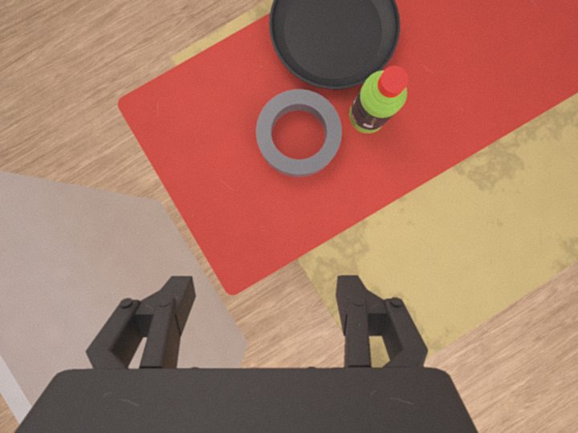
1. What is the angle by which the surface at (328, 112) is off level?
0°
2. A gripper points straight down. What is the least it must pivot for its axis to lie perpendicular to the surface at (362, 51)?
0°
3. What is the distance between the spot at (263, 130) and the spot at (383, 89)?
160 mm
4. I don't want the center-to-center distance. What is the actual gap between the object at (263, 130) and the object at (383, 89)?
20 mm
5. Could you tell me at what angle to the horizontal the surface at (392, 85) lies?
0°
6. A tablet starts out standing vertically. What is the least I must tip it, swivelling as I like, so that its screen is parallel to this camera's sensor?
88°
